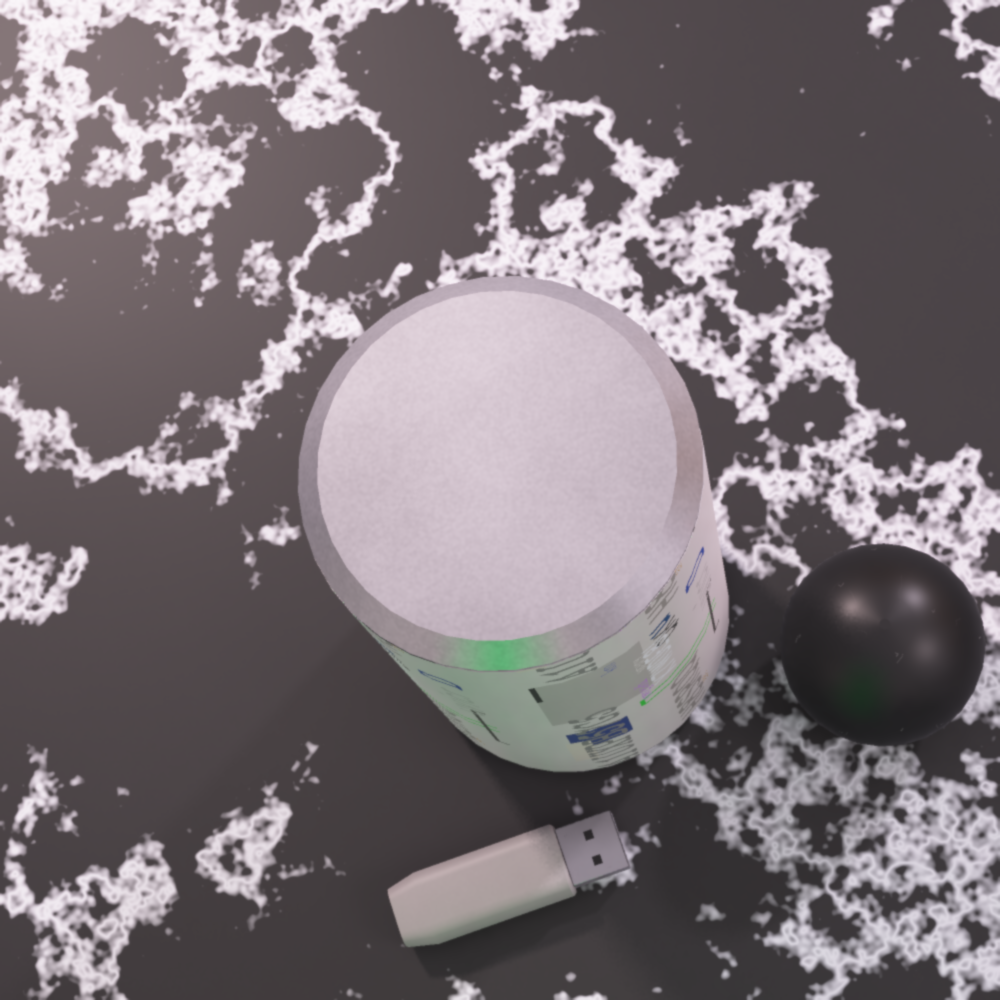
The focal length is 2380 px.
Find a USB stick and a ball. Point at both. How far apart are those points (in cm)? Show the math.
USB stick: pixel (506, 879), depth ≈ 47.5 cm
Ball: pixel (882, 644), depth ≈ 44.7 cm
Offset across the image ≈ 8.6 cm
Depth offset = 47.5 - 44.7 = 2.8 cm
Straight-line distance = sqrt(offset across the image^2 + depth offset^2) = sqrt(8.6^2 + 2.8^2) = 9.0 cm
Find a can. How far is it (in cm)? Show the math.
Location: (522, 518)
Edges: (316, 560), (711, 494)
Span in the image = sqrt((711 - 316)^2 + (560 - 494)^2) = 400 px
Physical span ≈ 6.5 cm
Depth = focal length * physical span / span in the image = 2380 * 6.5 / 400 = 38.7 cm
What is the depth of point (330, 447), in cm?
38.4
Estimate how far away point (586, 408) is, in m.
0.38
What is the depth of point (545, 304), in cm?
38.5
